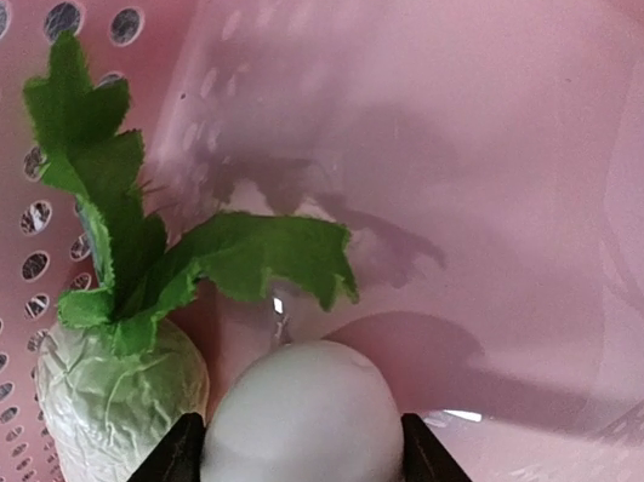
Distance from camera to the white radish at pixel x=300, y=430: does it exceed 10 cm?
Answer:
No
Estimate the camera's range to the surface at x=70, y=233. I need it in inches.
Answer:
It's roughly 3.6 in from the lens.
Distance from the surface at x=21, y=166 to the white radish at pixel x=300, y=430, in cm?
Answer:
7.6 cm
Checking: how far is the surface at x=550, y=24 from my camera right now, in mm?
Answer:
The depth is 60 mm.
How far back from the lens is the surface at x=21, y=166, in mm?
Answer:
It's 67 mm away.
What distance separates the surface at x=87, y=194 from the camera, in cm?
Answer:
Around 6.7 cm.
